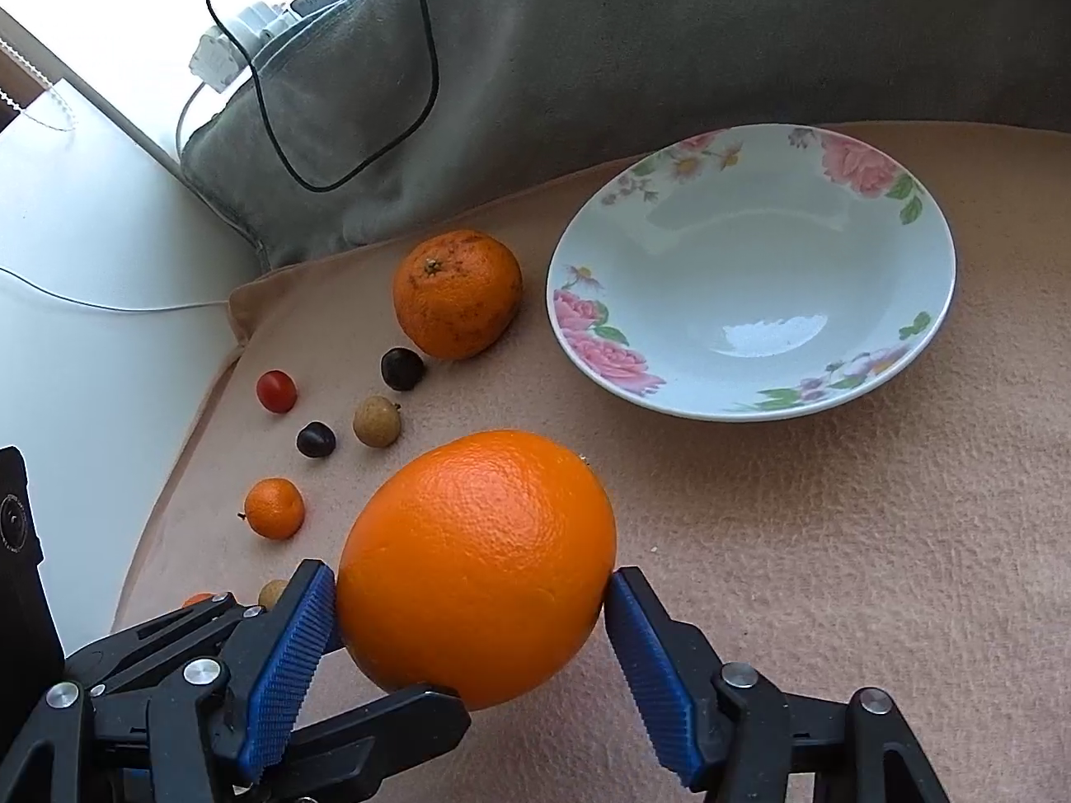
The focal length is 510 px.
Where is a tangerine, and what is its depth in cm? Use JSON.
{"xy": [477, 563], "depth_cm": 9.7}
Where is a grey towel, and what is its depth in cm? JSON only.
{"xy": [587, 42], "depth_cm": 19.1}
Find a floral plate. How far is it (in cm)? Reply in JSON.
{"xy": [771, 270], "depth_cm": 18.0}
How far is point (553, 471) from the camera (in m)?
0.111
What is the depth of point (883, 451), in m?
0.124
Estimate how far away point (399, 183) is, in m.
0.339
